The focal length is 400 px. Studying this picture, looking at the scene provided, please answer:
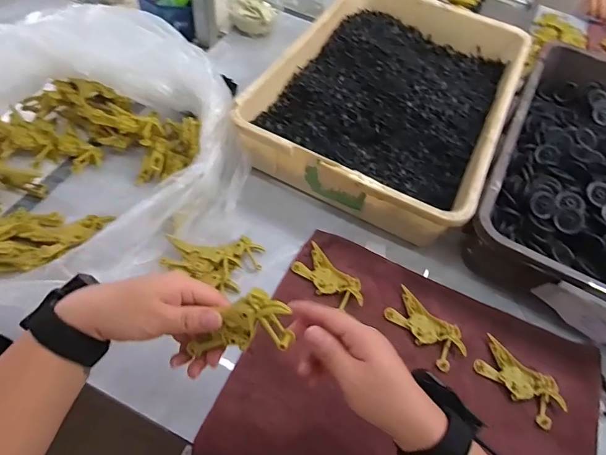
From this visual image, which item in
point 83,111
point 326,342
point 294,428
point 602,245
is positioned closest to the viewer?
point 326,342

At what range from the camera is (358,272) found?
54.5cm

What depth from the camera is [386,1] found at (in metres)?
0.82

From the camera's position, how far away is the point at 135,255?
50.8cm

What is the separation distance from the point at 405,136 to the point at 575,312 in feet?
1.13

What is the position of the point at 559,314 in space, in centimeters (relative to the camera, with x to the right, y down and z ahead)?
(33.1, 11.2, 52.0)

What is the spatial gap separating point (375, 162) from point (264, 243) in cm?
22.5

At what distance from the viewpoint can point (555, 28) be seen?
0.92 meters

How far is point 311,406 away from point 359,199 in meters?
0.28

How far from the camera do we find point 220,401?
0.44m

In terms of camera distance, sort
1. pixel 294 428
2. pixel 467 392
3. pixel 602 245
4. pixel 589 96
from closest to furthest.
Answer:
pixel 294 428, pixel 467 392, pixel 602 245, pixel 589 96

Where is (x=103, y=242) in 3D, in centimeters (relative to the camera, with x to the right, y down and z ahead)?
(-24.3, 1.8, 49.1)

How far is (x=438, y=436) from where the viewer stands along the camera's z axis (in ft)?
1.00

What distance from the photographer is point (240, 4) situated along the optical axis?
786mm

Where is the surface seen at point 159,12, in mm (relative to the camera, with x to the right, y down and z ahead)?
(-270, -405, 760)

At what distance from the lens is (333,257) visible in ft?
1.81

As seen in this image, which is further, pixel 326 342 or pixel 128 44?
pixel 128 44

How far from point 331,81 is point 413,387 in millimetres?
514

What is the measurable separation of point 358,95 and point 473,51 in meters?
0.32

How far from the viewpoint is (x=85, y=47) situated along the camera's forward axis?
0.53 m

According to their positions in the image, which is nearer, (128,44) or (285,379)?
(285,379)

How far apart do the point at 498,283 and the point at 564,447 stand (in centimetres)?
19.5

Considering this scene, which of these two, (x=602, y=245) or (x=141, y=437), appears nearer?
(x=602, y=245)
